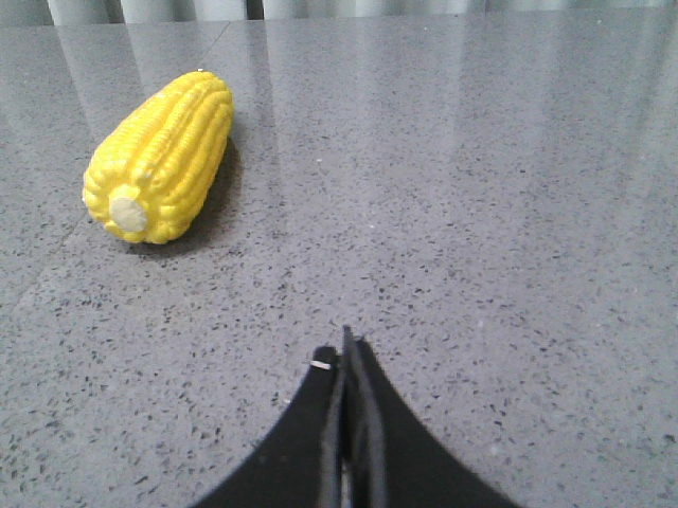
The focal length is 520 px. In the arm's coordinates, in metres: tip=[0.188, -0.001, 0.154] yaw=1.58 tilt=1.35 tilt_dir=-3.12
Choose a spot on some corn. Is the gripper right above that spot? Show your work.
Corn: at (149, 175)
Spot straight below the gripper: (362, 506)
Gap right in the image: about -0.081 m
Gap up in the image: about 0.119 m
Image right, in the arm's axes = (cos(yaw), sin(yaw)) = (cos(1.58), sin(1.58)) = (-0.009, 1.000)
Image up, in the arm's axes = (-sin(yaw), cos(yaw)) = (-1.000, -0.009)
Move = gap right * image right + gap up * image up = -0.081 * (-0.009, 1.000) + 0.119 * (-1.000, -0.009) = (-0.118, -0.082) m
Goal = tip + move = (0.188, -0.001) + (-0.118, -0.082) = (0.070, -0.083) m
Distance to move = sqrt((-0.118)^2 + (-0.082)^2) = 0.144 m
Lined up (within 0.02 m)? 0.144 >= 0.02, so no
